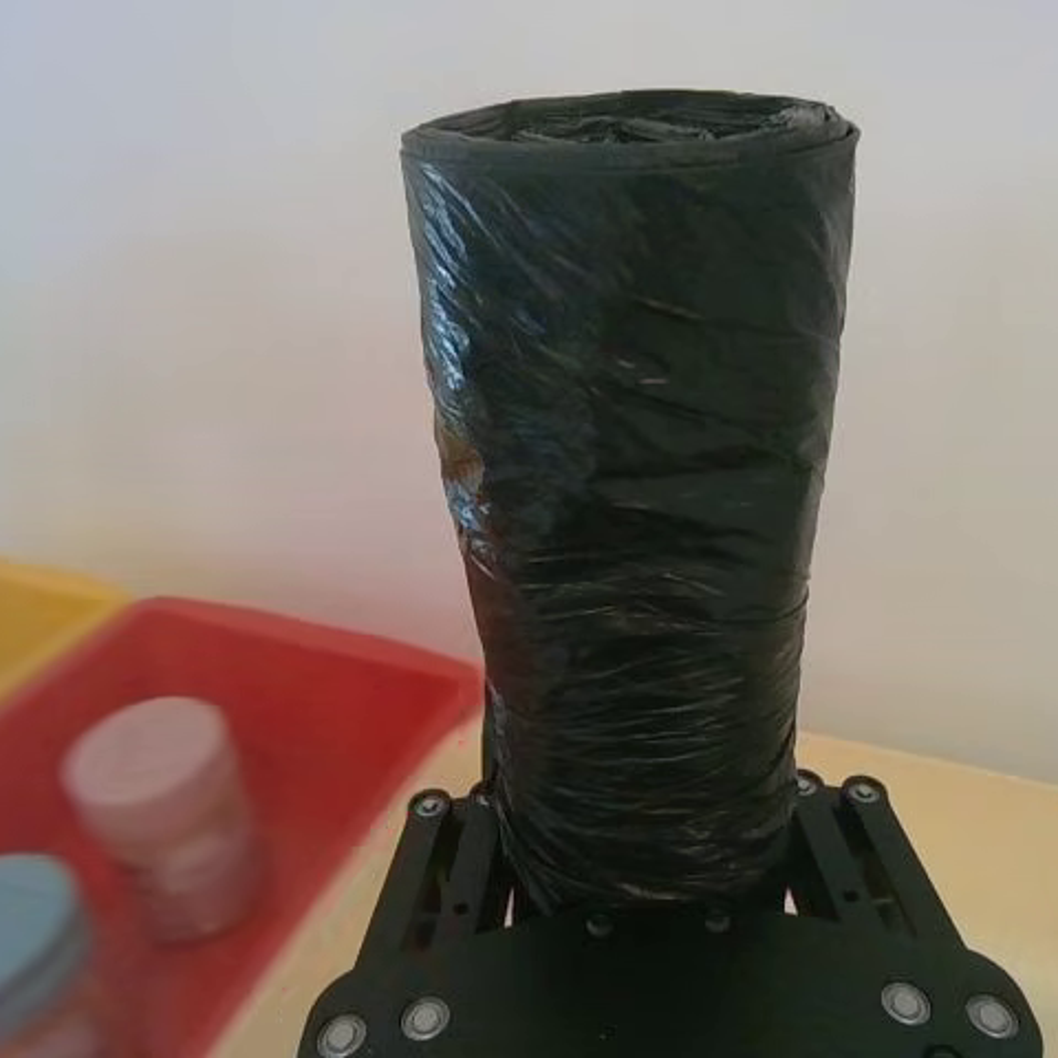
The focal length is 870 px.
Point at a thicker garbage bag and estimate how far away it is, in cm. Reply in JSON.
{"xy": [631, 254], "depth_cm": 7.3}
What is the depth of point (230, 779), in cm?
32.9
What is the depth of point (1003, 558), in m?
0.307
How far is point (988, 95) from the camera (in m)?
0.241
